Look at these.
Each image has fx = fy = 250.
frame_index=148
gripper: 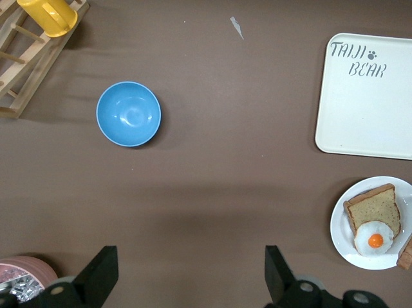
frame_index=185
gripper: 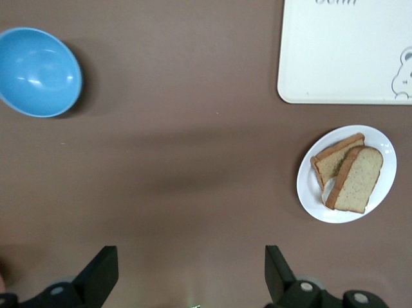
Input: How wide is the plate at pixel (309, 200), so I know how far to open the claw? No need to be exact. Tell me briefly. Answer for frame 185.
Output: The plate at pixel (309, 200) has a width of 22 centimetres.
